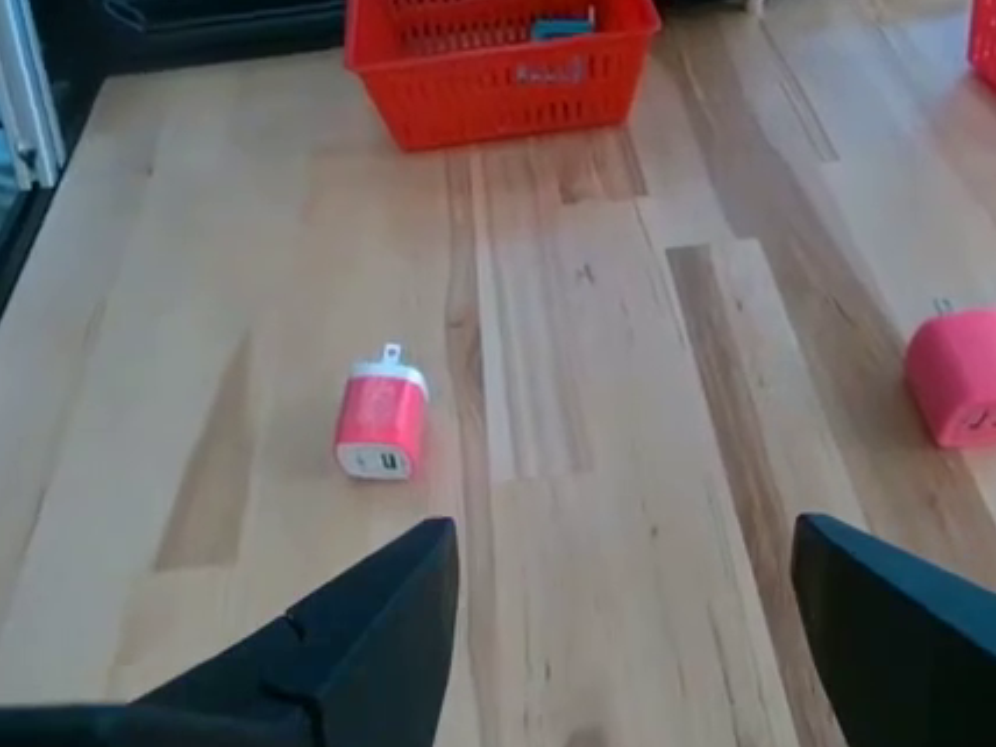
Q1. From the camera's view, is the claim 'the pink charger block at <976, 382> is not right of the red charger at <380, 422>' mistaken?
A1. yes

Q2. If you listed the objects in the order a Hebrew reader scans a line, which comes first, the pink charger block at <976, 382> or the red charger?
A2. the pink charger block

